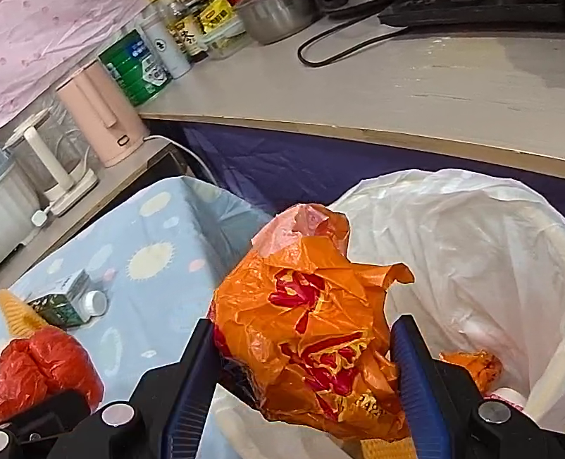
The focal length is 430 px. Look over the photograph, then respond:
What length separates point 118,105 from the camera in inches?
37.86

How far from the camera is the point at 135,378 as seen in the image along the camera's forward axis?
0.36 metres

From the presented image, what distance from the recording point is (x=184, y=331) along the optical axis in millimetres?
384

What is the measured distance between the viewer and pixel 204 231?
0.54 meters

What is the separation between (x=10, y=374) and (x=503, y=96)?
0.41 meters

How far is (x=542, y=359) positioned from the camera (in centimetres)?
25.7

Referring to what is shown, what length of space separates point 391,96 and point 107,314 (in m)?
0.39

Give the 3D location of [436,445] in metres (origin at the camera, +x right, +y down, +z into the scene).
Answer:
(0.029, 0.041, 0.072)

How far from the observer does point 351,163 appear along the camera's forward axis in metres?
0.63

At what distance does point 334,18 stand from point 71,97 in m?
0.62

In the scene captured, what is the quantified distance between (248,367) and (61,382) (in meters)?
0.10

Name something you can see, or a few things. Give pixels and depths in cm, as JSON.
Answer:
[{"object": "yellow sponge", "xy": [389, 456], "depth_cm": 33.8}, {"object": "orange bag", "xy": [310, 342], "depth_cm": 10.6}]

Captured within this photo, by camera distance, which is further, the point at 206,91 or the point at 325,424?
the point at 206,91

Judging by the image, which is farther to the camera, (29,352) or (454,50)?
(454,50)

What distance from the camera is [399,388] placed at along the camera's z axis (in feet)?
0.34

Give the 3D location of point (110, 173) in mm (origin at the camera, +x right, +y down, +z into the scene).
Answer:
(-408, -131, 972)

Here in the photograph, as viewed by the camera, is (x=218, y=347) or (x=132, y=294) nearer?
(x=218, y=347)

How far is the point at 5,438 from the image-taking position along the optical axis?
0.06 metres
